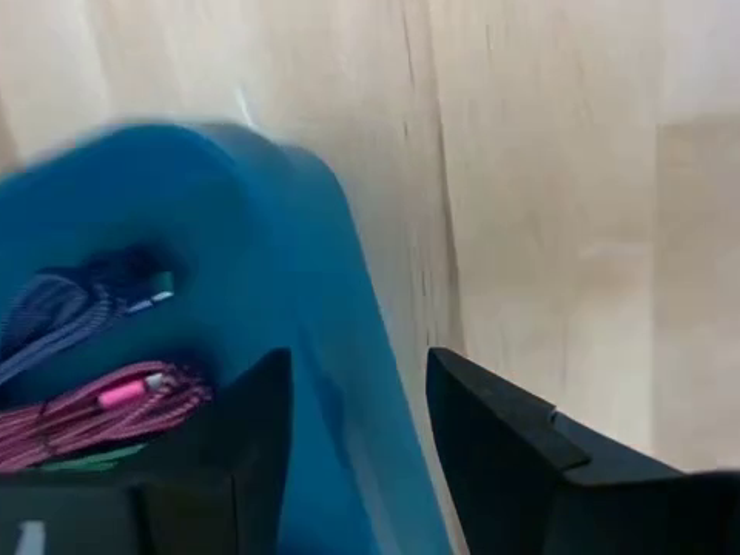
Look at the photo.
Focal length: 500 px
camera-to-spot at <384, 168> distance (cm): 13.5
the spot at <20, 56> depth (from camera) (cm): 14.2
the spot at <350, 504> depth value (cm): 17.4
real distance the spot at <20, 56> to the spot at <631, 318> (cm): 19.2
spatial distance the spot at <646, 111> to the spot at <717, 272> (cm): 4.3
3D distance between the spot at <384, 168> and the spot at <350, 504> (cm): 11.6
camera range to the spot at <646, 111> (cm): 12.0
